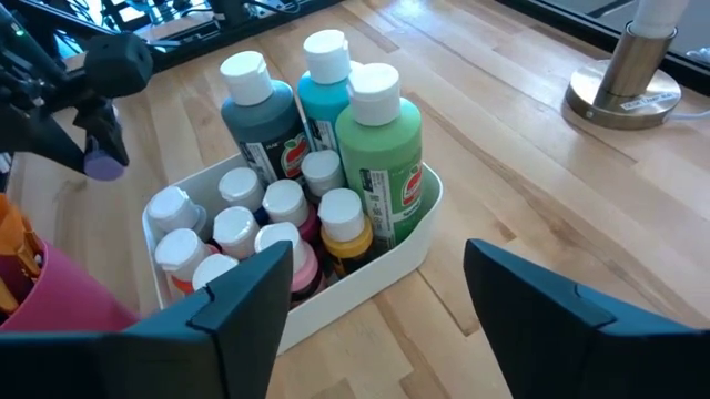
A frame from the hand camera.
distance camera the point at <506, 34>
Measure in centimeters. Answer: 49.6 centimeters
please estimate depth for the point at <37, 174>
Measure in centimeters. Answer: 45.2 centimeters
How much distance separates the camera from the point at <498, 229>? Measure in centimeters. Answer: 30.9 centimeters
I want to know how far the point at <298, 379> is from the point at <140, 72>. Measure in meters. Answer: 0.275 meters
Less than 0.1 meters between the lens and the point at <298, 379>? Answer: No
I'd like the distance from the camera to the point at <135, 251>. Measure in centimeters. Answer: 35.2 centimeters
